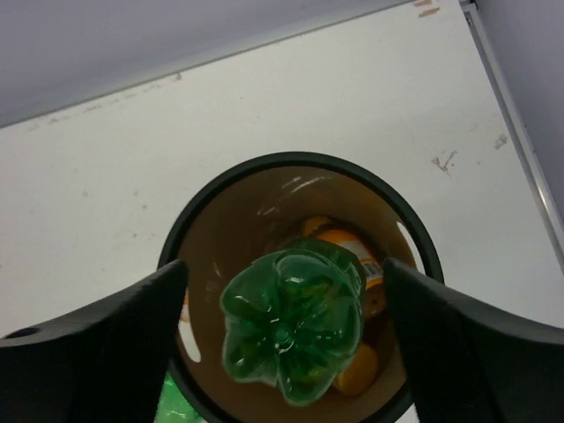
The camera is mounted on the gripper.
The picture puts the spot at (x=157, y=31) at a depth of 51.8 centimetres.
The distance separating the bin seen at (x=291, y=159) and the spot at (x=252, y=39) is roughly 40.1 centimetres.
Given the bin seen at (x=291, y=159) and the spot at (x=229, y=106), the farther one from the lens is the spot at (x=229, y=106).
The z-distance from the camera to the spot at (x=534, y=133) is 47.6 centimetres.
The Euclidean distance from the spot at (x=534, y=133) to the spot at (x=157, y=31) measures 56.6 centimetres.
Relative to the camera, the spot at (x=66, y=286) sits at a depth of 52.5 centimetres.
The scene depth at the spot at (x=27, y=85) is 56.6 centimetres.
